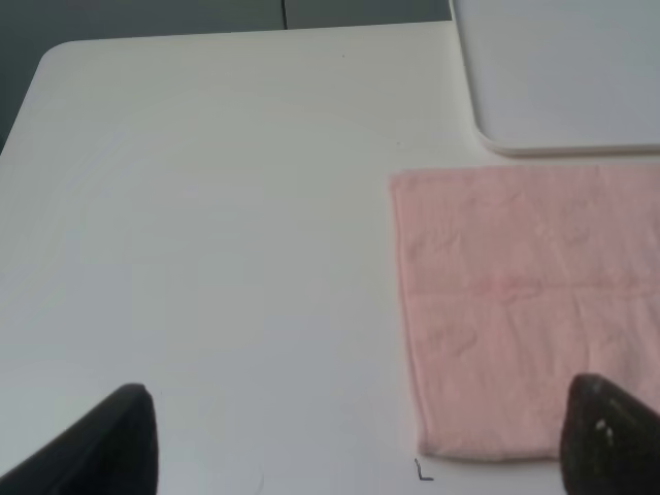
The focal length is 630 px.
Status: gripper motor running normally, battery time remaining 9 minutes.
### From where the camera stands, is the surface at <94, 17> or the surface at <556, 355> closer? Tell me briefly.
the surface at <556, 355>

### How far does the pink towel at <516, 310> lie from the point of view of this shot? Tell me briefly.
That's 42 cm.

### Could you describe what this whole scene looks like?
The view looks down on a pale, mostly bare tabletop with a pink cloth lying towards the right. A whitish, flat object with a raised rim and a rounded corner sits at the top right. Dark, blurry gripper fingers poke in at the lower left and lower right.

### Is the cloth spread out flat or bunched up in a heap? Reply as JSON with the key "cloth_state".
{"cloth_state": "spread out flat"}

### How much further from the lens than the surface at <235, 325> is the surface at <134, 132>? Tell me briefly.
13 cm farther.

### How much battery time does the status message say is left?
The status message says 9 minutes of battery time remain.

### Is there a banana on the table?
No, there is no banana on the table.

